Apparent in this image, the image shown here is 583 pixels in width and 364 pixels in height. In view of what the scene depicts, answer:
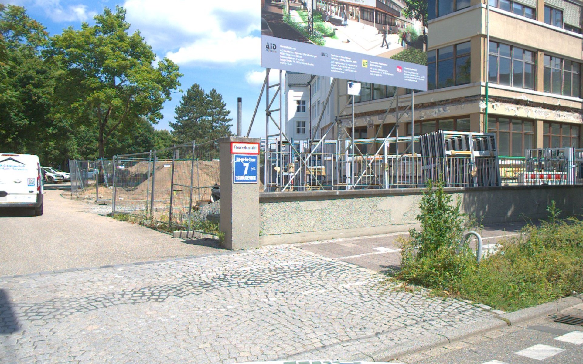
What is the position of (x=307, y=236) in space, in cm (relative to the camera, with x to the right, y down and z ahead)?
(22, 111, 988)

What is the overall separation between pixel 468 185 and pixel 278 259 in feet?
22.2

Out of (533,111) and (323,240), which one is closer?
(323,240)

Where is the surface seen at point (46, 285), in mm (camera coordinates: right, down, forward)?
(-3244, 1317, 6354)

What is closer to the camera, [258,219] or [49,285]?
[49,285]

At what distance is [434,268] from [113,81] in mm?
29684

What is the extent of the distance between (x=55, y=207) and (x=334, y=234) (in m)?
15.6

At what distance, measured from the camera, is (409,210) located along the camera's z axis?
11.6 metres

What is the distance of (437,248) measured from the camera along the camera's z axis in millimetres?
7207

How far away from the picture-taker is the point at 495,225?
41.9 feet

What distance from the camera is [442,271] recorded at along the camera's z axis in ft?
22.4

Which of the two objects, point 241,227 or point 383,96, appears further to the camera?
point 383,96

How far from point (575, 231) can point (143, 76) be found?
95.3ft

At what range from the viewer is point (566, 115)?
33.1 meters

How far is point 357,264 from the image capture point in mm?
7933

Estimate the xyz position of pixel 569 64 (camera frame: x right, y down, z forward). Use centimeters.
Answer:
(1900, -762, 3407)

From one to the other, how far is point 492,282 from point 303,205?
4247 millimetres

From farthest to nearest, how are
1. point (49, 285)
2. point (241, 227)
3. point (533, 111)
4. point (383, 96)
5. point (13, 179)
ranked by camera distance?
1. point (383, 96)
2. point (533, 111)
3. point (13, 179)
4. point (241, 227)
5. point (49, 285)

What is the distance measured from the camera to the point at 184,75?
34467 mm

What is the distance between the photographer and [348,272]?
735 centimetres

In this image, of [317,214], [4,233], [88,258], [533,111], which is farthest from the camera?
[533,111]

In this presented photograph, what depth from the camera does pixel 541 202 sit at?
14.8 m

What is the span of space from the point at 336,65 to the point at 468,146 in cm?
611
